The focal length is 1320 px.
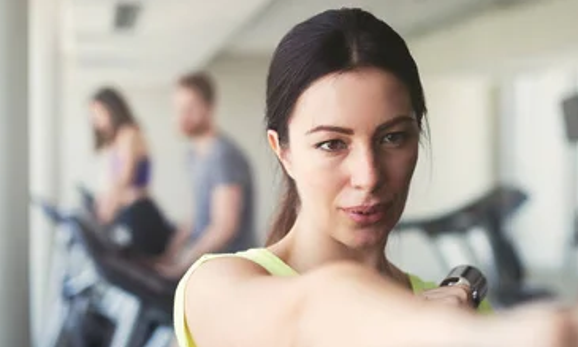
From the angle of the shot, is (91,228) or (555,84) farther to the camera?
(555,84)

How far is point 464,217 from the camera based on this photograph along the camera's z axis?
6260 millimetres

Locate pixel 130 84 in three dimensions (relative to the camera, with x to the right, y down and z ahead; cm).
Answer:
(-225, -126, 1892)

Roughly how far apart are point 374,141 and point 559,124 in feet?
16.2

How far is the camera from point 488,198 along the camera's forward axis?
6216mm

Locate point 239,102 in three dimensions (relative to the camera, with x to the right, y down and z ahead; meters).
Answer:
(-0.53, -0.77, 14.25)

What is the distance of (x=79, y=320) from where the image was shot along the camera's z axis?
21.3ft

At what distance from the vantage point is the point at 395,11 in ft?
15.6

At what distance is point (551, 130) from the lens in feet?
18.9

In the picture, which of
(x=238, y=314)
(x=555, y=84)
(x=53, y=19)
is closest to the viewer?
(x=238, y=314)

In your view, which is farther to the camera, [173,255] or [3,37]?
[173,255]

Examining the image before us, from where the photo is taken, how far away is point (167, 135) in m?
19.0

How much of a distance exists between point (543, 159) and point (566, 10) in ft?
2.29

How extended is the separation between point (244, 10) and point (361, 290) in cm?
836

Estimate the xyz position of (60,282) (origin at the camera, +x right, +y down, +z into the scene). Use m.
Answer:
(-1.08, 0.52, 6.30)

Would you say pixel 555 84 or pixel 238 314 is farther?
pixel 555 84

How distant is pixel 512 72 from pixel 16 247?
3.26 meters

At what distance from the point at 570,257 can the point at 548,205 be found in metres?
0.30

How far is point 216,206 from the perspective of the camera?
4.33m

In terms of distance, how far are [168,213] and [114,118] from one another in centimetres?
1215

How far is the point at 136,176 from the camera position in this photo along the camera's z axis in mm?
5896

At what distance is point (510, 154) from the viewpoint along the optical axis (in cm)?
616

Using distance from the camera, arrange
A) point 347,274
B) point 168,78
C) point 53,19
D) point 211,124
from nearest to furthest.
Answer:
1. point 347,274
2. point 211,124
3. point 53,19
4. point 168,78
